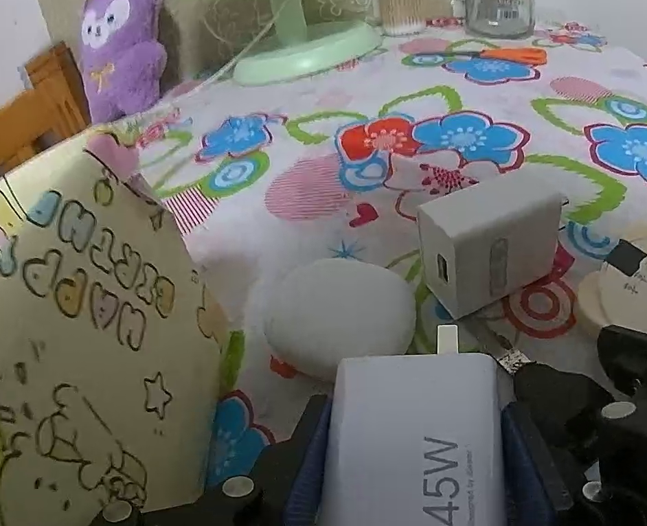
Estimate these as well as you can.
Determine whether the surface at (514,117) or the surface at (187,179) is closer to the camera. The surface at (514,117).
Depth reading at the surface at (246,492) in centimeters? I'd say 7.5cm.
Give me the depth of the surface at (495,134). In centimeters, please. Approximately 23.3cm.
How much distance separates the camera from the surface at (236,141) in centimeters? Roughly 31.2cm.
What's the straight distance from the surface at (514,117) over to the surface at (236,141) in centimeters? Roughly 20.0cm in a straight line.
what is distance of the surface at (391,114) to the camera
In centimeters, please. Roughly 28.0cm.
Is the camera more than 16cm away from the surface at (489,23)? Yes.
